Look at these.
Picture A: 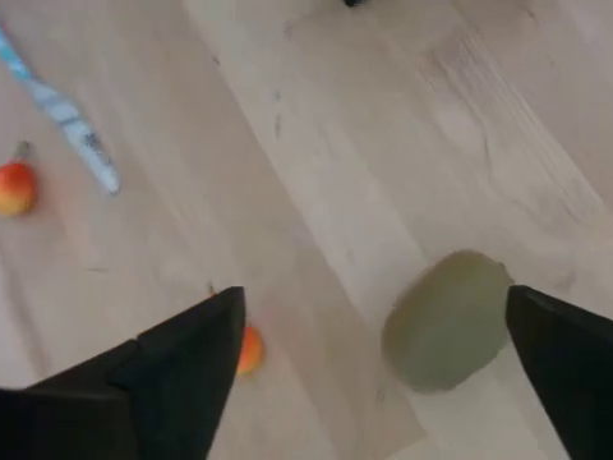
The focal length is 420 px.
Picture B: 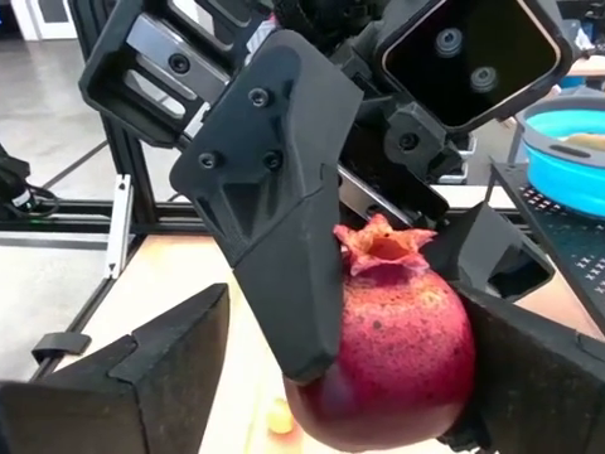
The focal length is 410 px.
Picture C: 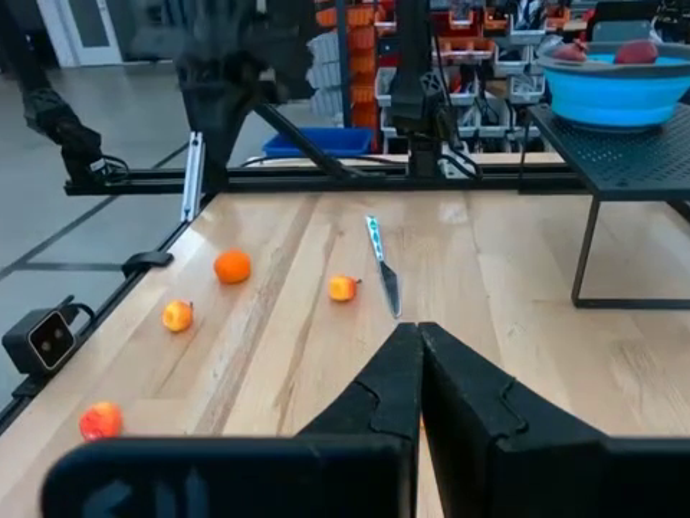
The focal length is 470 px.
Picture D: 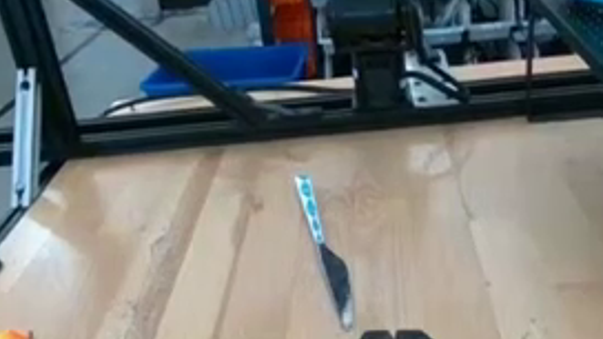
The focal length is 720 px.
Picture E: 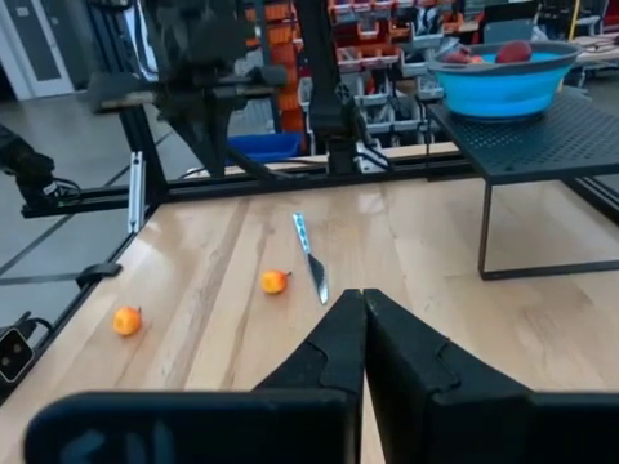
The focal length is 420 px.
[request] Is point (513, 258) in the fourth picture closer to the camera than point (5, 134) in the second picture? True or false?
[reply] True
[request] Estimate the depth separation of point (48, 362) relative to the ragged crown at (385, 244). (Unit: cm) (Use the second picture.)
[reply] 33.5
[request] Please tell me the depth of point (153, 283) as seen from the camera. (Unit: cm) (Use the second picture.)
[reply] 51.9
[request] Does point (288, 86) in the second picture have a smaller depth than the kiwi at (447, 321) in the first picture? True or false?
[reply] True
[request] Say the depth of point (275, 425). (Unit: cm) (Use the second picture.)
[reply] 35.9
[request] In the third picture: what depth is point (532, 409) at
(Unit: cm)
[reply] 6.3
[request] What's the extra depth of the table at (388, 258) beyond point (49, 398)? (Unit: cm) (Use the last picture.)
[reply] 14.2
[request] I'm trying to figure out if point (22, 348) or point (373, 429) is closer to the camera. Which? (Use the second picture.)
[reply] point (373, 429)
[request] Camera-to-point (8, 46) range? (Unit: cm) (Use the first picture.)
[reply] 30.9
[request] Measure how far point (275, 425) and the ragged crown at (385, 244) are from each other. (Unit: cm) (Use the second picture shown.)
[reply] 32.6
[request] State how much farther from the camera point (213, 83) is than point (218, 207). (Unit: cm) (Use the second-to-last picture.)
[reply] 11.0
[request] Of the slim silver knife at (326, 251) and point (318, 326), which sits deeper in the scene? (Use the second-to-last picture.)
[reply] slim silver knife at (326, 251)
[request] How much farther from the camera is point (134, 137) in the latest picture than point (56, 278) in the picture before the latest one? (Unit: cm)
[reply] 15.6
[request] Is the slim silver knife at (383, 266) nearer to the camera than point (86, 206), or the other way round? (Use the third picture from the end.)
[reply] slim silver knife at (383, 266)
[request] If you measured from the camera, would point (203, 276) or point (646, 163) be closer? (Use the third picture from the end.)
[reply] point (646, 163)
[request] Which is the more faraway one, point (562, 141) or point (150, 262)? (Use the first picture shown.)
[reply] point (150, 262)
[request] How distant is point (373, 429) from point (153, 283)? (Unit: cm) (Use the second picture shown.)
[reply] 48.6
